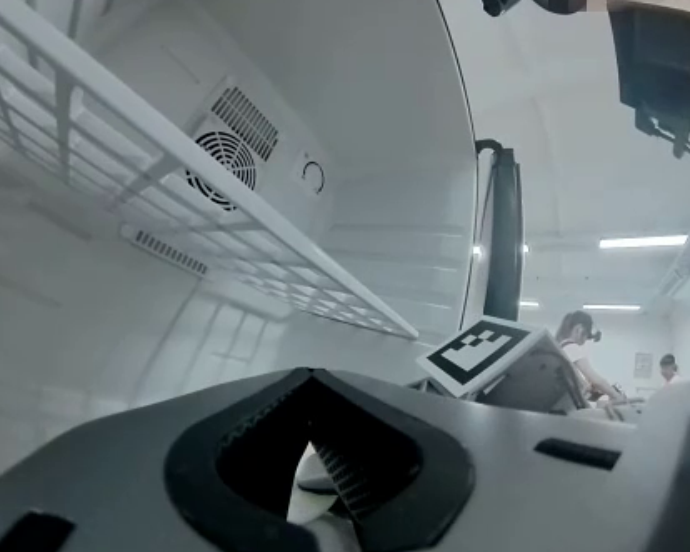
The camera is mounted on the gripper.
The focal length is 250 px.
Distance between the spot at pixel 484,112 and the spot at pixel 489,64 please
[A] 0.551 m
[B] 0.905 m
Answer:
A
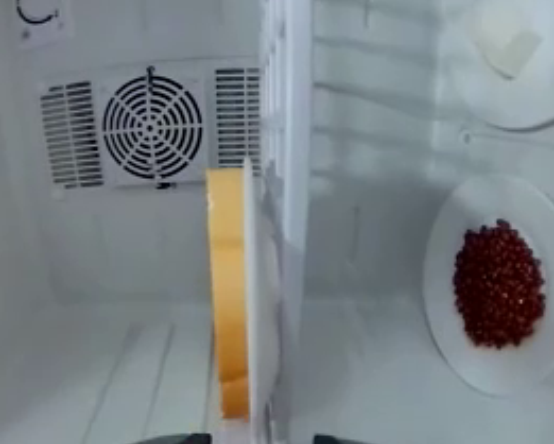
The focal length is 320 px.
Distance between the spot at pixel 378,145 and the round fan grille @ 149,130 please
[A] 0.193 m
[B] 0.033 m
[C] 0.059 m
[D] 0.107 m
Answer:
A
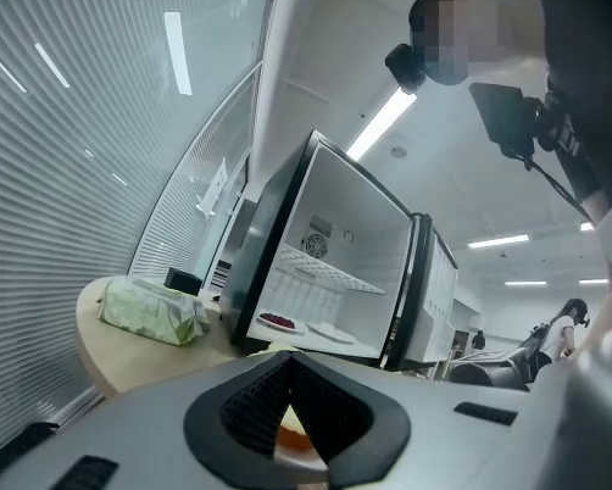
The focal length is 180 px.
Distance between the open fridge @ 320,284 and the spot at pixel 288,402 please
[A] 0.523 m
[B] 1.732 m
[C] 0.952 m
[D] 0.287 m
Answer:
A
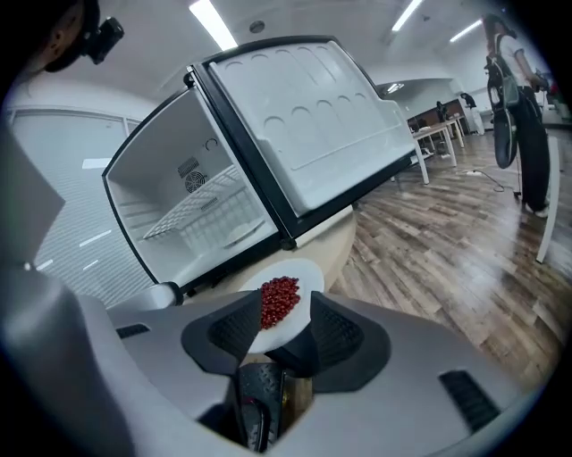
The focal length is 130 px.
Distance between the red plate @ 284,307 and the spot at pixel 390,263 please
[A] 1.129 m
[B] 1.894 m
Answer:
A
